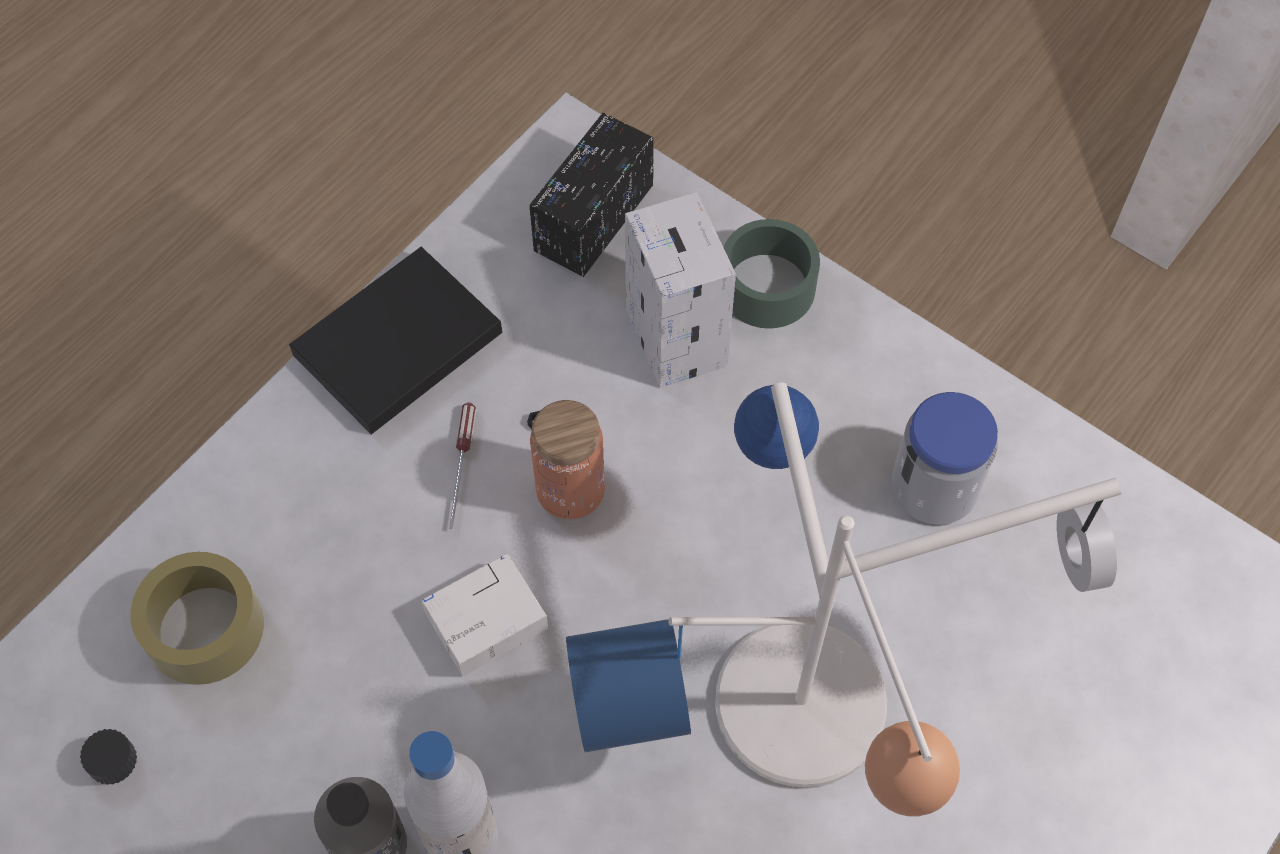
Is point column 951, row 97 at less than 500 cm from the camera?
Yes.
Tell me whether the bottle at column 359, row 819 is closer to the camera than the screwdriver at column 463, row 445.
Yes.
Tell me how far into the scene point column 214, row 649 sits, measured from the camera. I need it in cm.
Roughly 141 cm.
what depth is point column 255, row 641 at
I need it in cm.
Roughly 145 cm.
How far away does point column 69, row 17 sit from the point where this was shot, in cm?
Roughly 283 cm.
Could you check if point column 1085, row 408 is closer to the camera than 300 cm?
Yes.
